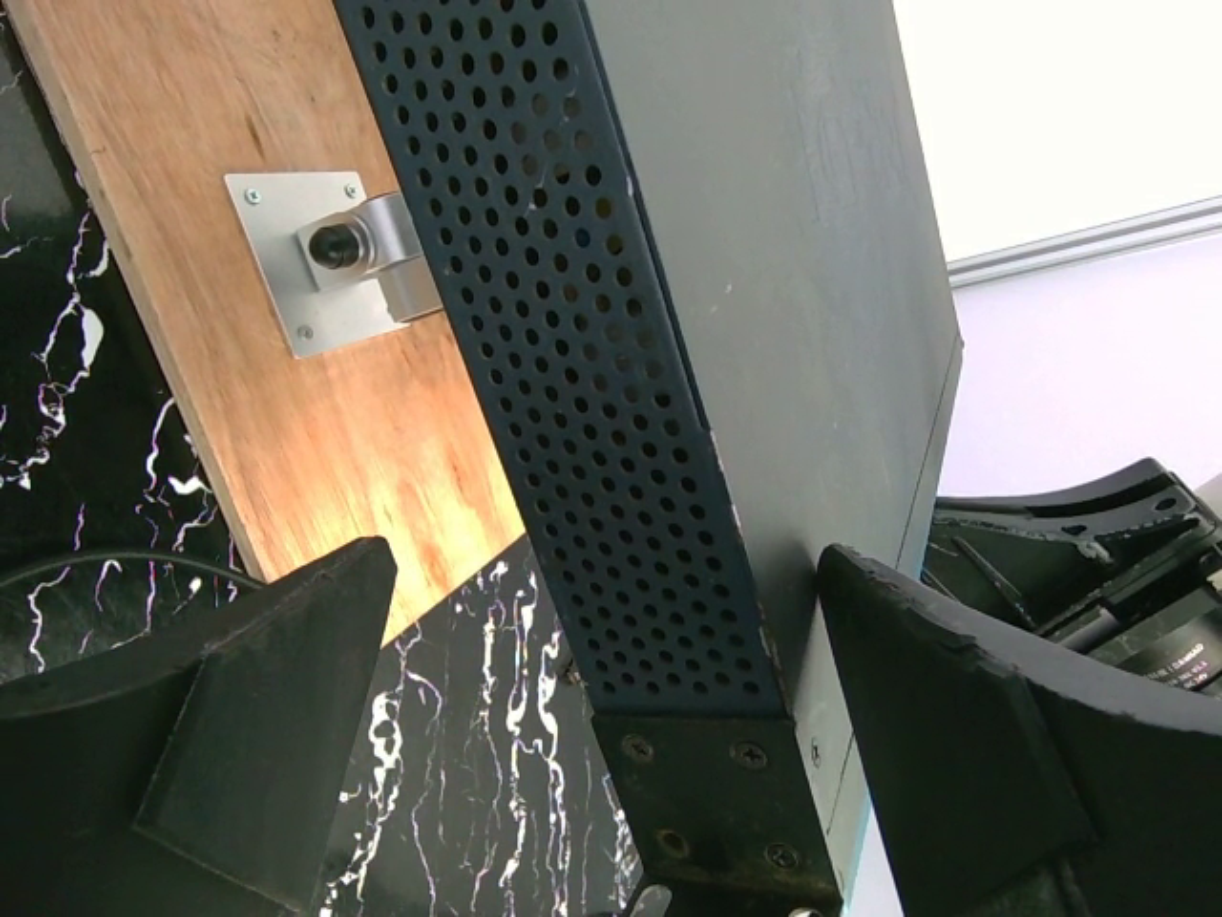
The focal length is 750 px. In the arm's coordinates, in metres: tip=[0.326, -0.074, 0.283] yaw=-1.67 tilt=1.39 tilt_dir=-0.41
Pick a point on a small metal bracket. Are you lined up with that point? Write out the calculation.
Small metal bracket: at (337, 249)
Spot straight below the gripper: (604, 561)
Error right in the picture ~ 0.090 m (measured parallel to the ground, though from here the point appears left of the landing spot)
Error up in the picture ~ 0.213 m
Picture right, in the arm's axes = (cos(yaw), sin(yaw)) = (cos(-1.67), sin(-1.67)) = (-0.099, -0.995)
Picture up, in the arm's axes = (-sin(yaw), cos(yaw)) = (0.995, -0.099)
Move = error right * picture right + error up * picture up = 0.090 * (-0.099, -0.995) + 0.213 * (0.995, -0.099) = (0.203, -0.111) m
Target = tip + move = (0.326, -0.074) + (0.203, -0.111) = (0.529, -0.185) m
Distance to move = sqrt(0.203**2 + (-0.111)**2) = 0.231 m
Lined up (within 0.02 m)? 0.231 >= 0.02, so no
